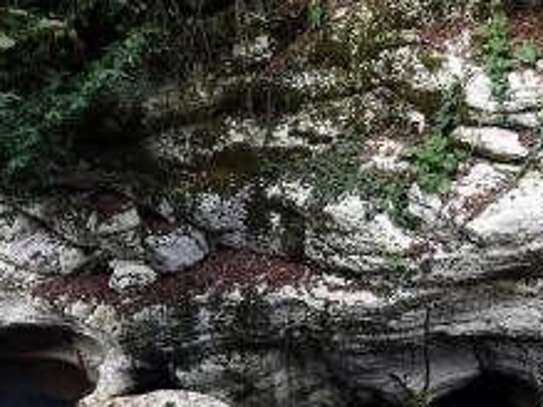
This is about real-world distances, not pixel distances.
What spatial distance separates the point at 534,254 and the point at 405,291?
4.30 feet

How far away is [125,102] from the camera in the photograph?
787cm

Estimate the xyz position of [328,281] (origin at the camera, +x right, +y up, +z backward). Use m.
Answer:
(0.62, -0.83, -7.00)

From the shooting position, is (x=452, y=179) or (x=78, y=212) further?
(x=78, y=212)

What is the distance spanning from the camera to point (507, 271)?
639 centimetres

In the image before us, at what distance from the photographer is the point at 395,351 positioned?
7.30 meters

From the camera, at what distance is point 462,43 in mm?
7026

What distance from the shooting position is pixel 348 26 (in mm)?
7439

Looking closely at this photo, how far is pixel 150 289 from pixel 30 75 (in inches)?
101

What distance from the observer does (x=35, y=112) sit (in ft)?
24.1

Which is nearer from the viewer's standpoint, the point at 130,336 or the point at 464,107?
the point at 464,107

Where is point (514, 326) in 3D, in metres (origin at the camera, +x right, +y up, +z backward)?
(2.54, -1.28, -6.69)

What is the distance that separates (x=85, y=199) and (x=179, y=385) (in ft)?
8.08

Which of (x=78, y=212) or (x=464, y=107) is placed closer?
(x=464, y=107)

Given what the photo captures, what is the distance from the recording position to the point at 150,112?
788cm

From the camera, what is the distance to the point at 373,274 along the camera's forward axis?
22.1 ft

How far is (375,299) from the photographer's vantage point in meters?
6.74

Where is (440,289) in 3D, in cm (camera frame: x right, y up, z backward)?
(170, -86, -656)

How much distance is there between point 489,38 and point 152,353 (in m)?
5.14

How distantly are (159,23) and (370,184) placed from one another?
274 centimetres

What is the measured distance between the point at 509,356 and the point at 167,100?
4753 mm
